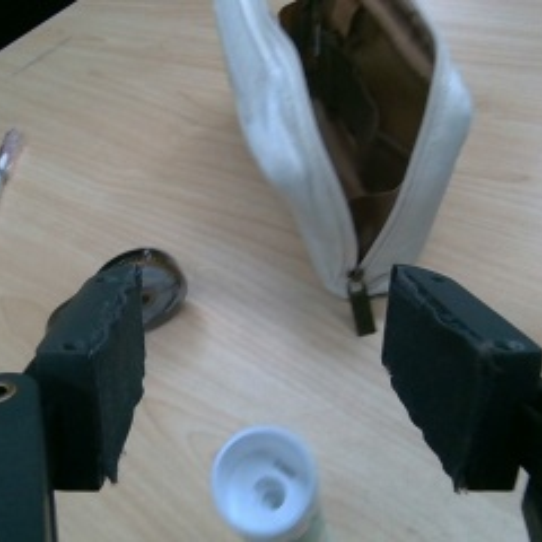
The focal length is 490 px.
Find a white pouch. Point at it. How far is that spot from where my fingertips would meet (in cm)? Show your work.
Where the fingertips would meet: at (263, 299), depth ≈ 11.2 cm
White pouch: at (353, 102), depth ≈ 27.8 cm
Forward = object depth - fingertip depth = 27.8 - 11.2 = 16.6 cm
Right of the fingertips ≈ 6.4 cm
Down from the fingertips ≈ -10.2 cm
Straight-line distance = sqrt(forward^2 + right^2 + down^2) = sqrt(16.6^2 + 6.4^2 + (-10.2)^2) = 20.5 cm
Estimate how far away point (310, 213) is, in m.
0.20
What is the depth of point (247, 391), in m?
0.23
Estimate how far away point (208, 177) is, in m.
0.34
